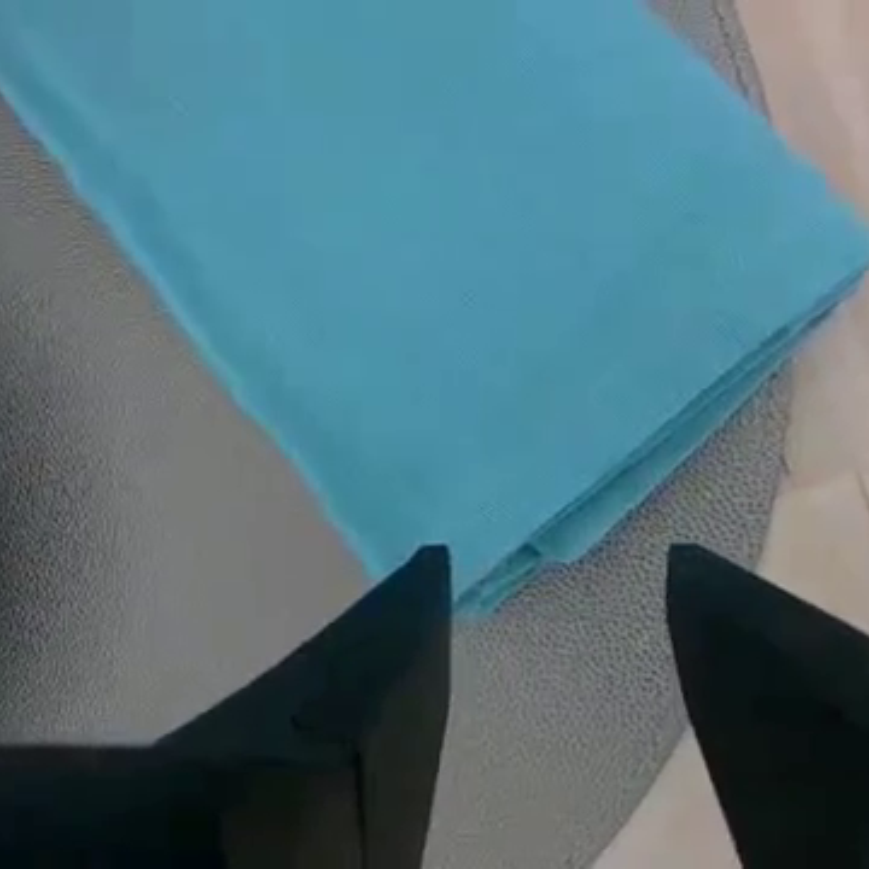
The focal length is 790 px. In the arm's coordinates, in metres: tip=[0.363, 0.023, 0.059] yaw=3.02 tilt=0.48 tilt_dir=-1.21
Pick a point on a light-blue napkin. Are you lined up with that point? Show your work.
Light-blue napkin: at (491, 249)
Going straight down, the gripper lands at: (596, 546)
Offset right in the image ≈ -0.022 m
Offset up in the image ≈ 0.062 m
Image right, in the arm's axes = (cos(yaw), sin(yaw)) = (cos(3.02), sin(3.02)) = (-0.993, 0.121)
Image up, in the arm's axes = (-sin(yaw), cos(yaw)) = (-0.121, -0.993)
Move = offset right * image right + offset up * image up = -0.022 * (-0.993, 0.121) + 0.062 * (-0.121, -0.993) = (0.014, -0.064) m
New position = tip + move = (0.363, 0.023) + (0.014, -0.064) = (0.377, -0.041) m
Distance to move = sqrt(0.014^2 + (-0.064)^2) = 0.066 m
Lined up (within 0.02 m)? 0.066 >= 0.02, so no
